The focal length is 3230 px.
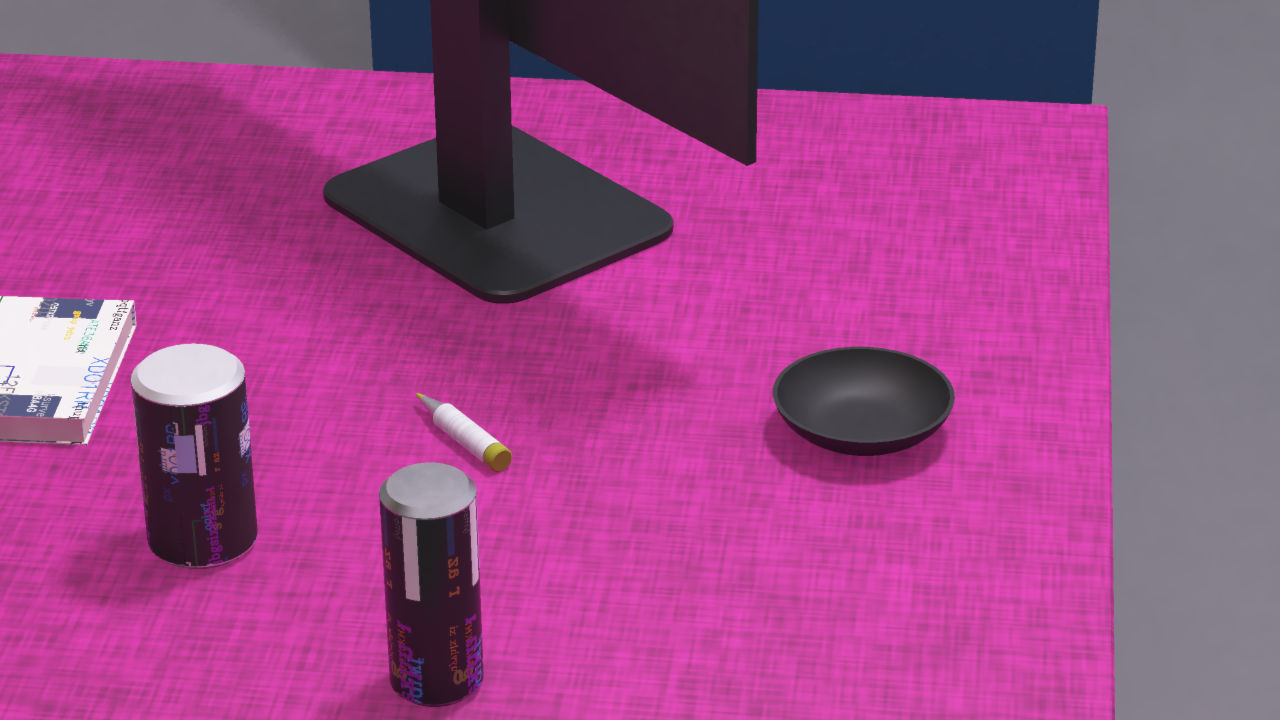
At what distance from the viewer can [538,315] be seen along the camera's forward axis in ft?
7.142

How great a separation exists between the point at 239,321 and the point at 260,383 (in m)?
0.083

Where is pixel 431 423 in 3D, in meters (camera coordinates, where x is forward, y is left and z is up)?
(2.061, 0.133, -0.041)

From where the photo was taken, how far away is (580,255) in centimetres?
222.7

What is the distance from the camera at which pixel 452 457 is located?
2.027m

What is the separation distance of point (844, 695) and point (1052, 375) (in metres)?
0.376

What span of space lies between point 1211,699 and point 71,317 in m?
1.163

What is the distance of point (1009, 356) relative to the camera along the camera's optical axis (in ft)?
6.981

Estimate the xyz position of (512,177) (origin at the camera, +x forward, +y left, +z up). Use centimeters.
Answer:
(225.5, 8.9, 12.7)

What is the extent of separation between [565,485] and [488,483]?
48 mm

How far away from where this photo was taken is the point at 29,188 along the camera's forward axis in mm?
2337

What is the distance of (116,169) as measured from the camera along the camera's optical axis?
2361 millimetres

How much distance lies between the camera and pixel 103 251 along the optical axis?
2.256 m

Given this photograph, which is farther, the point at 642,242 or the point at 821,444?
the point at 642,242

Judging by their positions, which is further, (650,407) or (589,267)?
(589,267)

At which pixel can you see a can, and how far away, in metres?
[432,583], 1.759 metres

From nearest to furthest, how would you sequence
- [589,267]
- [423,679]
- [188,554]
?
[423,679]
[188,554]
[589,267]

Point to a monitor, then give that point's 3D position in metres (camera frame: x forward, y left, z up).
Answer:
(538, 189), at (2.310, 0.073, 0.122)

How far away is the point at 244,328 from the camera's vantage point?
2.165 metres
